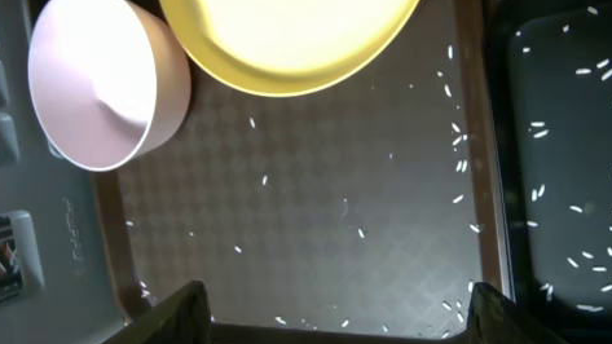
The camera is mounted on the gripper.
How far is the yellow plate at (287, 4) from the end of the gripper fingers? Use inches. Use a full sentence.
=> Right now, the yellow plate at (287, 4) is 8.3 inches from the gripper tips.
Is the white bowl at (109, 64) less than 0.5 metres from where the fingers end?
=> Yes.
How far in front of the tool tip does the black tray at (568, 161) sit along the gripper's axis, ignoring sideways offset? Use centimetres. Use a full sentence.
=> Along the tool axis, the black tray at (568, 161) sits beyond the tool tip by 12.3 centimetres.
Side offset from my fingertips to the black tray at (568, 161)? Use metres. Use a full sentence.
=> The side offset from the fingertips to the black tray at (568, 161) works out to 0.118 metres to the right.
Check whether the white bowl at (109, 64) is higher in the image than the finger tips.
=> Yes.
